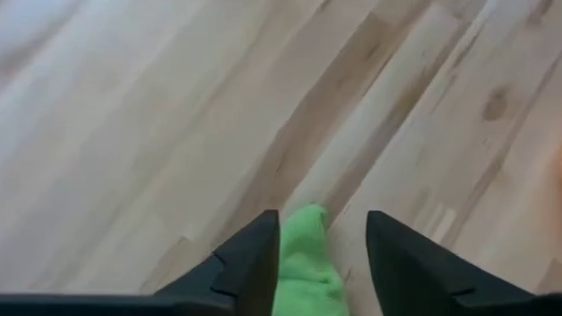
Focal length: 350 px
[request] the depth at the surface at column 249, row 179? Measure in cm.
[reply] 31.1 centimetres
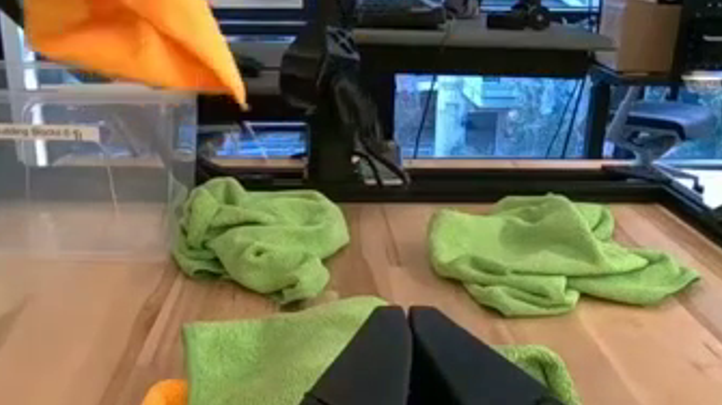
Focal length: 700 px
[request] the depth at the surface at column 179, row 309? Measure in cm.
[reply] 52.2 centimetres
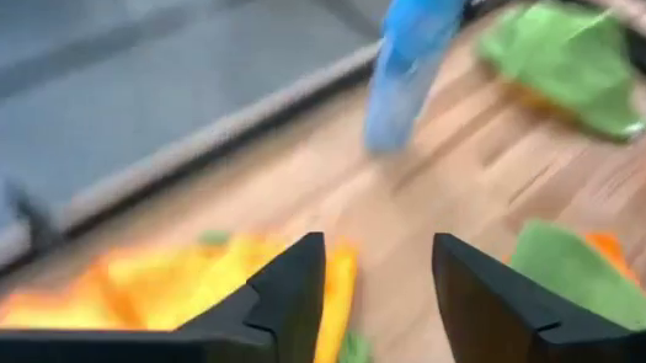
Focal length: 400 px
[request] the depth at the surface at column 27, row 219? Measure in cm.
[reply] 36.8 centimetres
